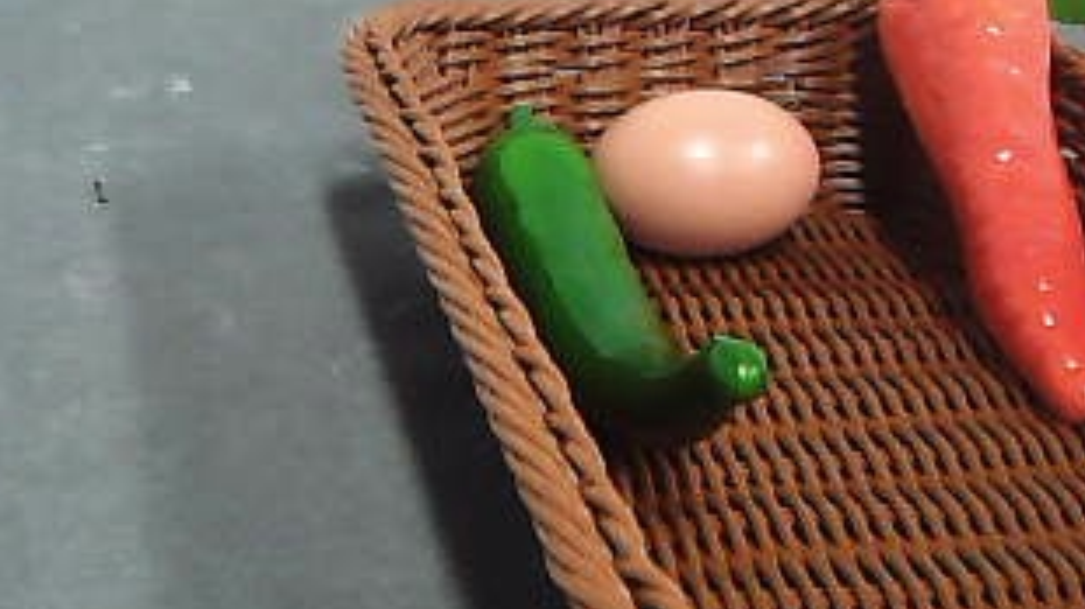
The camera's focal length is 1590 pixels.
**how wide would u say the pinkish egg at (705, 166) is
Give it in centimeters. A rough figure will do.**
6 centimeters

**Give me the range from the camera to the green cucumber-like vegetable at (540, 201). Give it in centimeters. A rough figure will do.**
39 centimeters

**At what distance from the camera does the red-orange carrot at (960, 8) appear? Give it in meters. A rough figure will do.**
0.41 meters

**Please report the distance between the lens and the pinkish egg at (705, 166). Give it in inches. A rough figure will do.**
16 inches

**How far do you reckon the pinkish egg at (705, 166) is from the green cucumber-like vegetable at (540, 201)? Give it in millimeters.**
51 millimeters

